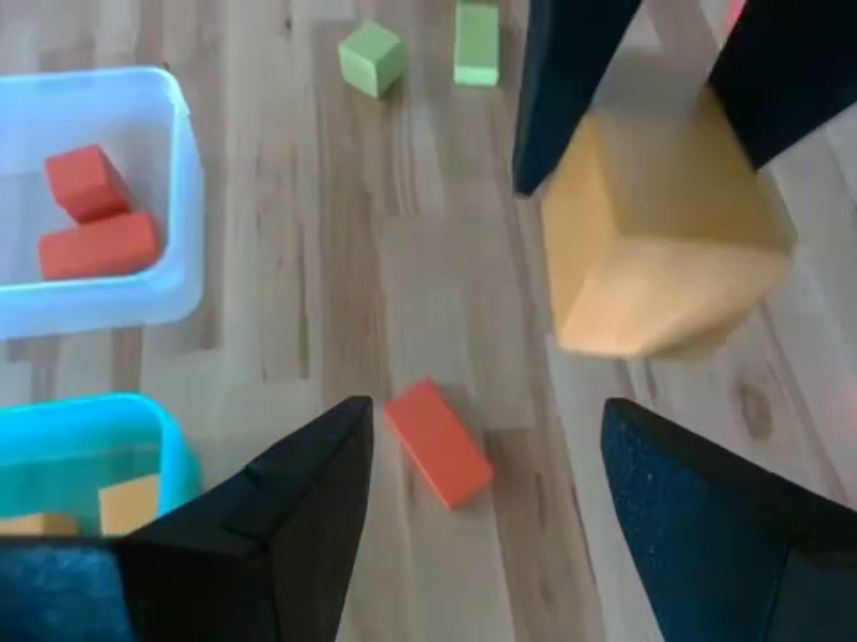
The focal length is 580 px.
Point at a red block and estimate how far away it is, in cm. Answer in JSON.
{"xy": [441, 444], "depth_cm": 28.8}
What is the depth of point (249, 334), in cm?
32.2
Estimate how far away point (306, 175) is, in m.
0.36
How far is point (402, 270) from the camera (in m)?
0.34
